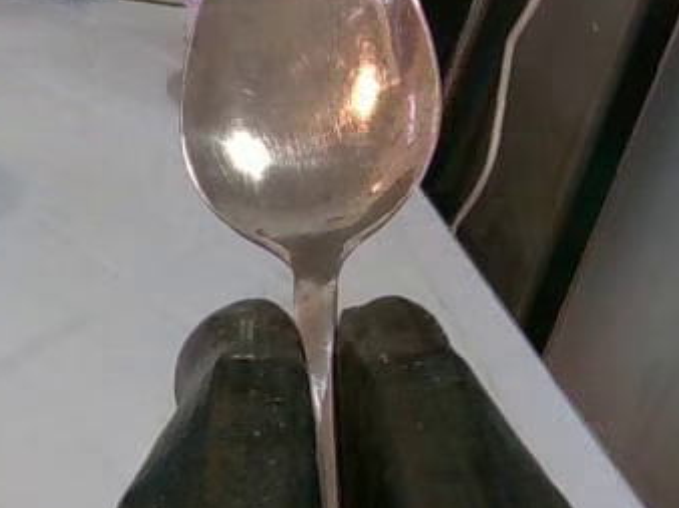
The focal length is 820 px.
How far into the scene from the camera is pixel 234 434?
2.61 inches

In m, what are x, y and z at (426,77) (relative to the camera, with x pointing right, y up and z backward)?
(0.012, 0.026, -0.120)

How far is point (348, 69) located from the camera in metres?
0.118

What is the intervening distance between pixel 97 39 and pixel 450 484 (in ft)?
1.901

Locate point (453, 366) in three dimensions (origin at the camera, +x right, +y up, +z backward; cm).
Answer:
(1.1, -1.1, -7.9)

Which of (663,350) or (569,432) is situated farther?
(663,350)

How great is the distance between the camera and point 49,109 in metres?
0.454

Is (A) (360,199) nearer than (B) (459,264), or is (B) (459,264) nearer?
(A) (360,199)

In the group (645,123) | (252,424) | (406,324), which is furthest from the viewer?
(645,123)

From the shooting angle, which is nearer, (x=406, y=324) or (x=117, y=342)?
(x=406, y=324)

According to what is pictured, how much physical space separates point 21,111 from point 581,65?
1.729 ft

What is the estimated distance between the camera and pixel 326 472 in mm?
82

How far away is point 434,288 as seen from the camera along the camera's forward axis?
1.271 feet

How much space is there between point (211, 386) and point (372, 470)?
16mm

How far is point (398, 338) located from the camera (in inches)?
3.32

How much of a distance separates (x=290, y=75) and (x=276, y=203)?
0.062 feet

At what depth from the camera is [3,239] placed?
329 millimetres

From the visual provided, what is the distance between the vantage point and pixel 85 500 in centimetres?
22.3

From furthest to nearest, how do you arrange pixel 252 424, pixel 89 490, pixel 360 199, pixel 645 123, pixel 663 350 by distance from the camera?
pixel 663 350 → pixel 645 123 → pixel 89 490 → pixel 360 199 → pixel 252 424

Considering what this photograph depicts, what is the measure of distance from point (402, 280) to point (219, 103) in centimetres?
27.1

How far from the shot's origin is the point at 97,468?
234 mm

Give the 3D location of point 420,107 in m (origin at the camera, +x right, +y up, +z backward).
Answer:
(0.011, 0.021, -0.119)

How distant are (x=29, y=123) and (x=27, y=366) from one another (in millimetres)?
212
